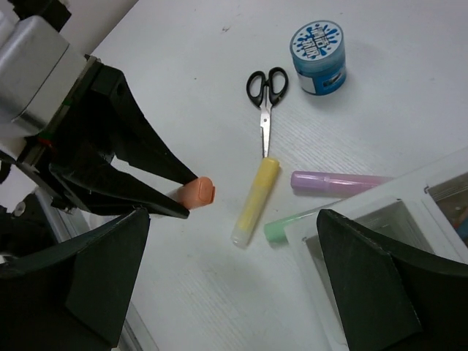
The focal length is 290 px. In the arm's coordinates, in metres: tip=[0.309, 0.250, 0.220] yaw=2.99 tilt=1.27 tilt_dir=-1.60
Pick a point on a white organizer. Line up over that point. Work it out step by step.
White organizer: pixel (402, 208)
Where the gripper would land: (301, 259)
Gap right in the image ≈ 0.092 m
Gap up in the image ≈ 0.018 m
Image right, in the arm's axes = (cos(yaw), sin(yaw)) = (cos(2.99), sin(2.99)) = (-0.989, 0.151)
Image up, in the arm's axes = (-sin(yaw), cos(yaw)) = (-0.151, -0.989)
Move = gap right * image right + gap up * image up = 0.092 * (-0.989, 0.151) + 0.018 * (-0.151, -0.989) = (-0.094, -0.004) m
Goal = tip + move = (0.309, 0.250) + (-0.094, -0.004) = (0.215, 0.246) m
Length of the move = sqrt((-0.094)^2 + (-0.004)^2) = 0.094 m
Lined up before moving (within 0.02 m)? 0.094 >= 0.02, so no
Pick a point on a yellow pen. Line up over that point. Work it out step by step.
Yellow pen: pixel (264, 182)
Where the gripper would land: (301, 259)
Gap right in the image ≈ -0.037 m
Gap up in the image ≈ 0.095 m
Image right, in the arm's axes = (cos(yaw), sin(yaw)) = (cos(2.99), sin(2.99)) = (-0.989, 0.151)
Image up, in the arm's axes = (-sin(yaw), cos(yaw)) = (-0.151, -0.989)
Move = gap right * image right + gap up * image up = -0.037 * (-0.989, 0.151) + 0.095 * (-0.151, -0.989) = (0.022, -0.100) m
Goal = tip + move = (0.309, 0.250) + (0.022, -0.100) = (0.331, 0.150) m
Length of the move = sqrt(0.022^2 + (-0.100)^2) = 0.102 m
Lined up before moving (within 0.02 m)? 0.102 >= 0.02, so no
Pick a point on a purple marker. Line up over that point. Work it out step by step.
Purple marker: pixel (330, 183)
Where the gripper would land: (301, 259)
Gap right in the image ≈ 0.044 m
Gap up in the image ≈ 0.083 m
Image right, in the arm's axes = (cos(yaw), sin(yaw)) = (cos(2.99), sin(2.99)) = (-0.989, 0.151)
Image up, in the arm's axes = (-sin(yaw), cos(yaw)) = (-0.151, -0.989)
Move = gap right * image right + gap up * image up = 0.044 * (-0.989, 0.151) + 0.083 * (-0.151, -0.989) = (-0.056, -0.075) m
Goal = tip + move = (0.309, 0.250) + (-0.056, -0.075) = (0.253, 0.175) m
Length of the move = sqrt((-0.056)^2 + (-0.075)^2) = 0.094 m
Lined up before moving (within 0.02 m)? 0.094 >= 0.02, so no
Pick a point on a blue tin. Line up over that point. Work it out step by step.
Blue tin: pixel (317, 44)
Where the gripper would land: (301, 259)
Gap right in the image ≈ 0.052 m
Gap up in the image ≈ 0.240 m
Image right, in the arm's axes = (cos(yaw), sin(yaw)) = (cos(2.99), sin(2.99)) = (-0.989, 0.151)
Image up, in the arm's axes = (-sin(yaw), cos(yaw)) = (-0.151, -0.989)
Move = gap right * image right + gap up * image up = 0.052 * (-0.989, 0.151) + 0.240 * (-0.151, -0.989) = (-0.088, -0.230) m
Goal = tip + move = (0.309, 0.250) + (-0.088, -0.230) = (0.221, 0.020) m
Length of the move = sqrt((-0.088)^2 + (-0.230)^2) = 0.246 m
Lined up before moving (within 0.02 m)? 0.246 >= 0.02, so no
